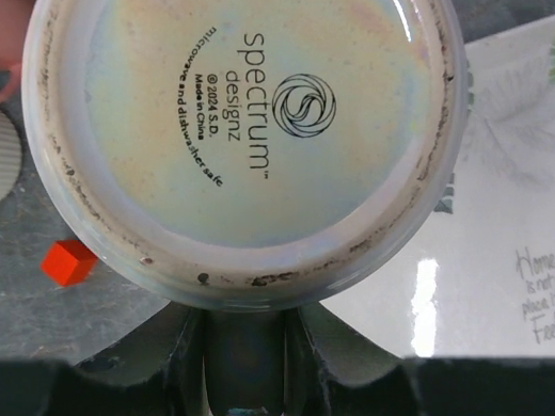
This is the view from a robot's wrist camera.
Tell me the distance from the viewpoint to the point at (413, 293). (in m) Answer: 0.300
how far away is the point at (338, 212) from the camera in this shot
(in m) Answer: 0.085
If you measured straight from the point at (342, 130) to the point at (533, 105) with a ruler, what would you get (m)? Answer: 0.251
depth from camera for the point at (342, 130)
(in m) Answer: 0.086
